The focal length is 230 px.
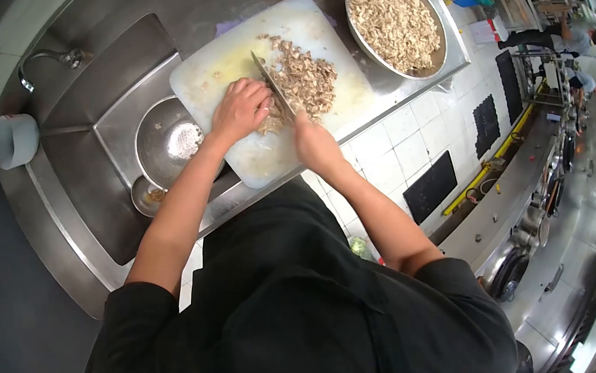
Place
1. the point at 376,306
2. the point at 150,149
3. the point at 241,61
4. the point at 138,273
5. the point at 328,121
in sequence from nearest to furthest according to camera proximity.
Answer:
the point at 376,306 < the point at 138,273 < the point at 241,61 < the point at 328,121 < the point at 150,149

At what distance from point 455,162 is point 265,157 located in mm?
2006

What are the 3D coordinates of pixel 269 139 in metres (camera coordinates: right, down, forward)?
(-0.066, -0.106, 0.524)

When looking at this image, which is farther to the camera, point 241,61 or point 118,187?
point 118,187

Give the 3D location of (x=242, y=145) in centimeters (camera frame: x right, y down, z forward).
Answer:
(-12.2, -8.9, 49.3)

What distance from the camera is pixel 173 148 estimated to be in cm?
78.4

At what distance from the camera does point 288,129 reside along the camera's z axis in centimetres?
52.9

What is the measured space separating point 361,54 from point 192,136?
2.137 feet

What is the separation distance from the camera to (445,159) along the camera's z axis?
174.2cm

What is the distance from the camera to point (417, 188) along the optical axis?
170.6 centimetres

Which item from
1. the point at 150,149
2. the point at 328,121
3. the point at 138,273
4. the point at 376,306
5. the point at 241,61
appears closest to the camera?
the point at 376,306

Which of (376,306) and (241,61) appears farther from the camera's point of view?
(241,61)

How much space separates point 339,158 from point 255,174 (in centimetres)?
19.9

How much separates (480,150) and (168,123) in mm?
2653

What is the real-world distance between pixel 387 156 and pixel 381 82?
44.40 inches

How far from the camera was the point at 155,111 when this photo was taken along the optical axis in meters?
0.674

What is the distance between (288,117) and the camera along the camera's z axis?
50.8 cm

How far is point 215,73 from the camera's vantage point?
43.3 cm

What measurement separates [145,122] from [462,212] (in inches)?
105.75

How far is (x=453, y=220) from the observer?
6.533 feet

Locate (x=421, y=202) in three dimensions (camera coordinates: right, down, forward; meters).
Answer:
(1.043, 0.137, 1.759)

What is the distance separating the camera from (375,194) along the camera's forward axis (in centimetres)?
38.7

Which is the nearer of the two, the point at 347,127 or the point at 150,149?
the point at 347,127
